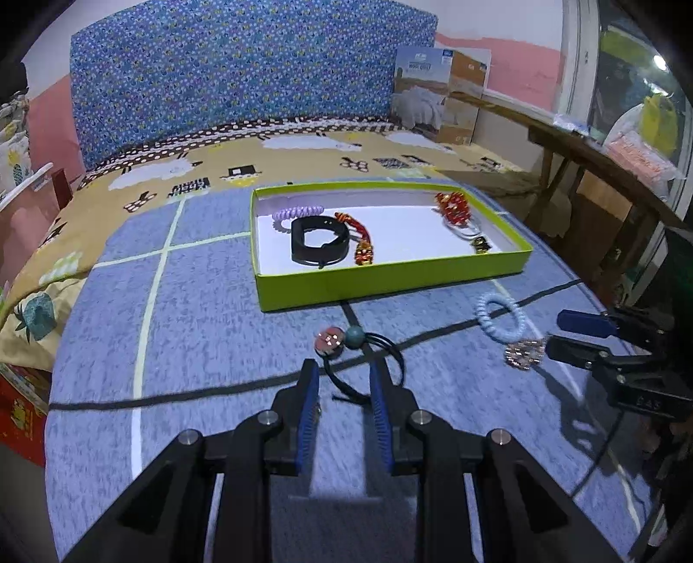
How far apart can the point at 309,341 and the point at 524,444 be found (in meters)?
0.160

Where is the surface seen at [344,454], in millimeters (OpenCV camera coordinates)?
(1, 80, 120)

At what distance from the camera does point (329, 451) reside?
12.1 centimetres

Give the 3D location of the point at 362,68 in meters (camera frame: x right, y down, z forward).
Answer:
(0.103, -1.199, 1.006)

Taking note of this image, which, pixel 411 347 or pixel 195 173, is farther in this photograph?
pixel 195 173

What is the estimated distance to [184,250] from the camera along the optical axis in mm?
229

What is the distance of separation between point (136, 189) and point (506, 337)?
0.814 m

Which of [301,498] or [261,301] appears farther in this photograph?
[261,301]

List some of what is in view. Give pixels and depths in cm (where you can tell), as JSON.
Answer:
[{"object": "patterned blue headboard", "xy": [242, 73]}, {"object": "black cord bracelet", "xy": [355, 338]}, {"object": "black band", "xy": [318, 242]}, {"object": "red bead bracelet", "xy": [452, 208]}, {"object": "purple spiral tie", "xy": [299, 211]}, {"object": "cardboard box", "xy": [437, 95], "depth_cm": 92.2}]

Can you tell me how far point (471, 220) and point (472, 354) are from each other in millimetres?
199

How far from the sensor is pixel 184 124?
87.2 centimetres

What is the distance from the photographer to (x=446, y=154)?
2.963 feet

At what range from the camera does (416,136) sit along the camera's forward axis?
3.540ft

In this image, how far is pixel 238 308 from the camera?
0.608 ft

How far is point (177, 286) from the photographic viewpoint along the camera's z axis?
0.638ft

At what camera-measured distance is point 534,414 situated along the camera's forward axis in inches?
5.35

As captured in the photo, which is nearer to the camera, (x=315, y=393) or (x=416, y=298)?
(x=315, y=393)

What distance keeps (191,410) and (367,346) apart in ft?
0.388
